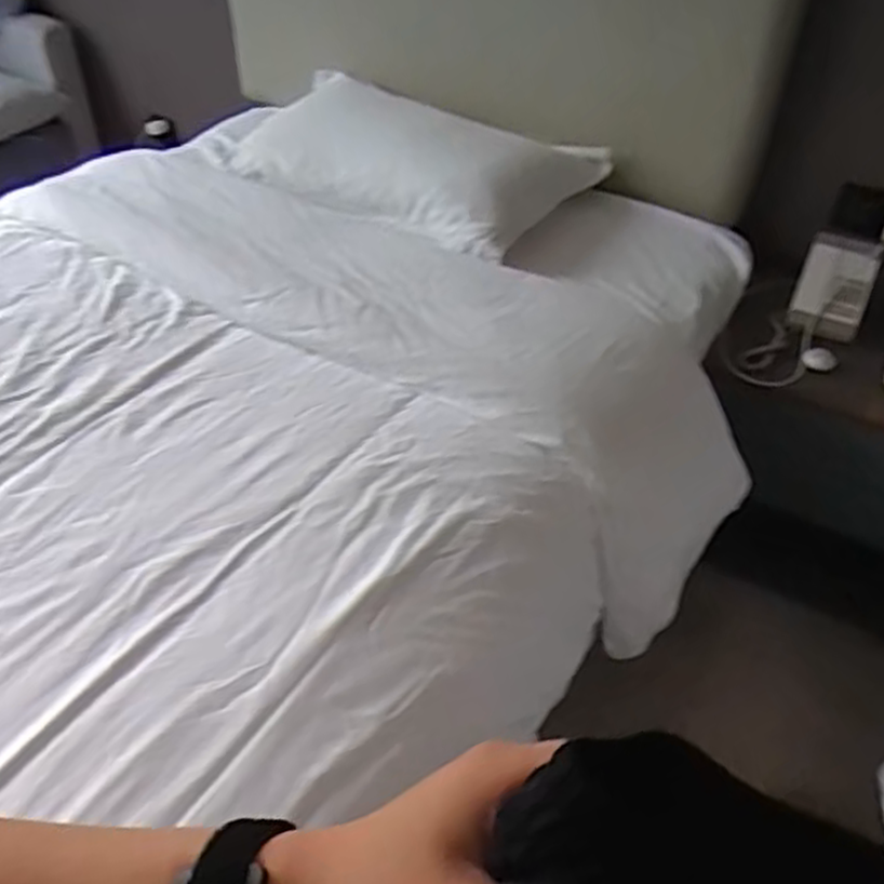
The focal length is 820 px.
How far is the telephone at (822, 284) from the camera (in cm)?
158.9
